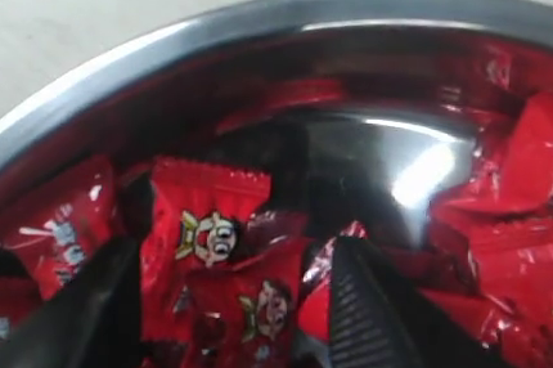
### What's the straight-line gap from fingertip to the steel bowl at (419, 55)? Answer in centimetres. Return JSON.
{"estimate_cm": 5.7}

